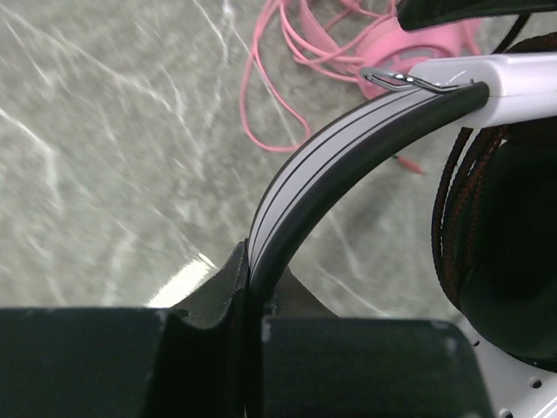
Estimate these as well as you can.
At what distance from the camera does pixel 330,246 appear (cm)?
37.0 centimetres
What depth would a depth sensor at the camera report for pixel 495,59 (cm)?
8.2 centimetres
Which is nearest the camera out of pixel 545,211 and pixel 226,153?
pixel 545,211
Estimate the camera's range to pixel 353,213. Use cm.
37.8 centimetres
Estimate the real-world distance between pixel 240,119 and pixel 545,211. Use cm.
32.3 centimetres
